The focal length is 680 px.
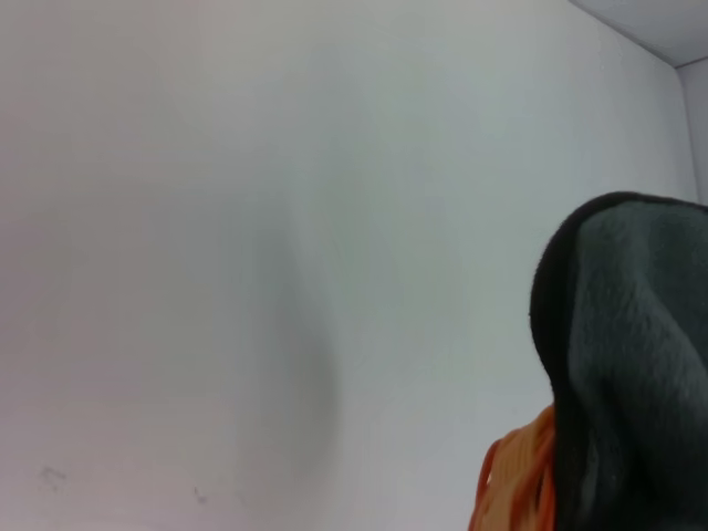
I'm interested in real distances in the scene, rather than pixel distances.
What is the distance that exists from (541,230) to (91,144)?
33.7 centimetres

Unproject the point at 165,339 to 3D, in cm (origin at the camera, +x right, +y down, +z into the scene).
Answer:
(-7.7, 2.7, 28.0)

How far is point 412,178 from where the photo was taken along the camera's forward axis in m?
0.400

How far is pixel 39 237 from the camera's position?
0.829 feet

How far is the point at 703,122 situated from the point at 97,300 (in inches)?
28.98

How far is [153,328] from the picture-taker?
0.909 feet

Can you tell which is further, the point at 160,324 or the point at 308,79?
the point at 308,79

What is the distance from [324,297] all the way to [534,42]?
324 mm

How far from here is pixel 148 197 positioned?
28.1 centimetres

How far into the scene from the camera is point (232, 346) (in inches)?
11.81

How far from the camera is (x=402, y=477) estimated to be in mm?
360

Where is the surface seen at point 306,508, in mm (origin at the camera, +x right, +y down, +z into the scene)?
(-22, 110, 318)

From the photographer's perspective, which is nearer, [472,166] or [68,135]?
[68,135]

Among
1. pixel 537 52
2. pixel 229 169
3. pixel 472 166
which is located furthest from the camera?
pixel 537 52

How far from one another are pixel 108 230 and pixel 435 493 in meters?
0.224

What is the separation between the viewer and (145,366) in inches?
10.75

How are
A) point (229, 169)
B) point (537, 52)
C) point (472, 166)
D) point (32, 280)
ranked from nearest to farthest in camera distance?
point (32, 280) → point (229, 169) → point (472, 166) → point (537, 52)

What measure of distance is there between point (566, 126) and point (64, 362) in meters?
0.442

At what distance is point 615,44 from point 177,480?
587 mm

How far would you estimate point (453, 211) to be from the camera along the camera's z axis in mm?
425

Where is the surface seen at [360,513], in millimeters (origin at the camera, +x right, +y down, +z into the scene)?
(3, 120, 338)

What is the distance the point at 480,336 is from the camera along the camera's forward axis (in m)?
0.426
